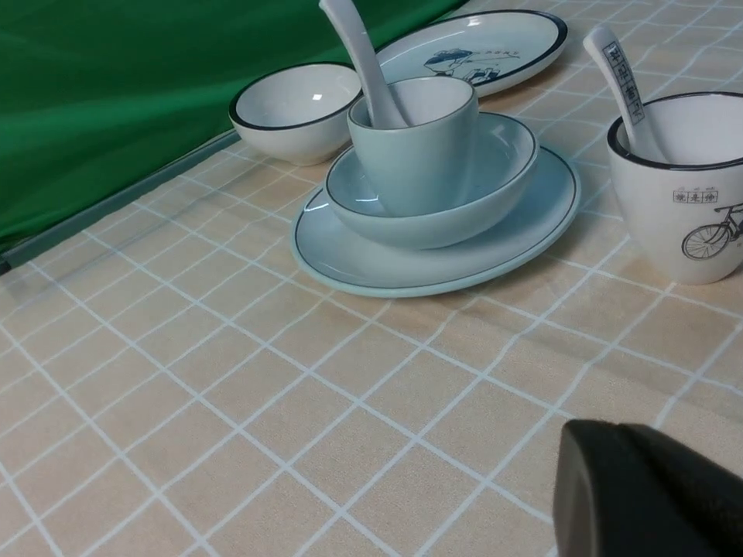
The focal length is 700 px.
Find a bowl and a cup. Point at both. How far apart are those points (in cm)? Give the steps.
Bowl: pixel (287, 111), depth ~ 58.8 cm
Cup: pixel (696, 199), depth ~ 30.4 cm
Difference across the image ~ 23.1 cm
Depth difference = 58.8 - 30.4 = 28.4 cm
Distance = sqrt(difference across the image**2 + depth difference**2) = sqrt(23.1**2 + 28.4**2) = 36.6 cm
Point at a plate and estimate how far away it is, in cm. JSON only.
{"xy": [490, 47], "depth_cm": 66.4}
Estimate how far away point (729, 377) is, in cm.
30.0
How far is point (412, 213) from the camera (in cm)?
40.8
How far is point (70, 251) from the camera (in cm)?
55.0
